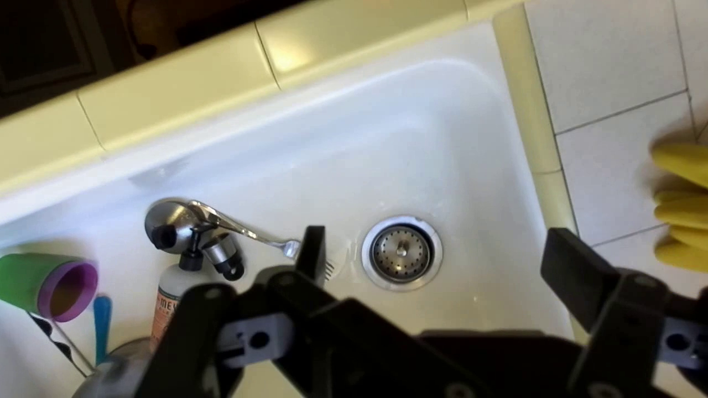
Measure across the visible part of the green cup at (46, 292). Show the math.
Actual span ≈ 8.4 cm
Endpoints: (44, 319), (50, 254)
Apparent span = √((50 − 44)² + (319 − 254)²) = 65 px
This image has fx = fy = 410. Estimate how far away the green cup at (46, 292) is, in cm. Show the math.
Distance from the camera = focal length × actual span ÷ apparent span = 410 × 8.4 ÷ 65 = 53.0 cm
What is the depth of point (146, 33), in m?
1.240
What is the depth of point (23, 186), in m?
0.379
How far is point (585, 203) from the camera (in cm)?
33.9
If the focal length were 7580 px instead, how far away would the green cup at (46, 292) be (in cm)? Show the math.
Distance from the camera = focal length × actual span ÷ apparent span = 7580 × 8.4 ÷ 65 = 979.6 cm
